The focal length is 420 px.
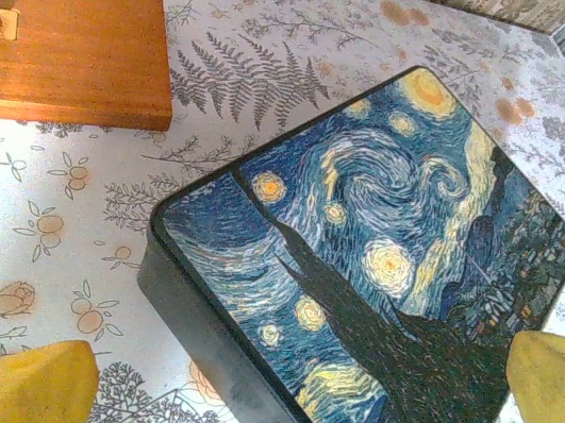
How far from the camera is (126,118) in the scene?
27.4cm

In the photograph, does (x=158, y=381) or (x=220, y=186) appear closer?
(x=220, y=186)

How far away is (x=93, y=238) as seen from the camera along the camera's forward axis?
0.806ft

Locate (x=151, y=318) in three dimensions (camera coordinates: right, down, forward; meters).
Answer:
(-0.075, 0.061, 0.239)

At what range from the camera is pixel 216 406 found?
0.23m

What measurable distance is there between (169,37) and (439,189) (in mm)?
241

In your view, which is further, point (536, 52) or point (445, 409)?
point (536, 52)

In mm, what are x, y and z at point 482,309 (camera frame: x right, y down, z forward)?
(110, 54, 225)

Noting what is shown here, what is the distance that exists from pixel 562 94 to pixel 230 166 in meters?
0.58

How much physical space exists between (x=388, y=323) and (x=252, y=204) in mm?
87

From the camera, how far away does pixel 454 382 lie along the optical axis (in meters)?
0.20

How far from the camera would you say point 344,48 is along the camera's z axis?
41.7 centimetres

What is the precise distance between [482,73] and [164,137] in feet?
1.36

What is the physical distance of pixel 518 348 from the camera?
3.50 inches

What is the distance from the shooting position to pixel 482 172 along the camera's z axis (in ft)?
0.91

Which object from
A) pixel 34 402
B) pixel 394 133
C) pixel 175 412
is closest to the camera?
pixel 34 402

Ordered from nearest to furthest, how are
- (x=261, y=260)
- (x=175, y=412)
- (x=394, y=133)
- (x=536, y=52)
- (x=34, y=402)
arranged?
(x=34, y=402) → (x=261, y=260) → (x=175, y=412) → (x=394, y=133) → (x=536, y=52)

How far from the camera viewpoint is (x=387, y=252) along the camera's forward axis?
0.22m

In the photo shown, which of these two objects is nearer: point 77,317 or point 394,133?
point 77,317

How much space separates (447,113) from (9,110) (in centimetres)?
28.4

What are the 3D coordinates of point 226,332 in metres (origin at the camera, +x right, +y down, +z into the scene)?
(-0.023, 0.049, 0.169)

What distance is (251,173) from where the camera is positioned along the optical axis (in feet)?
0.67

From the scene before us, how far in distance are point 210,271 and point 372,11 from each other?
41.1cm
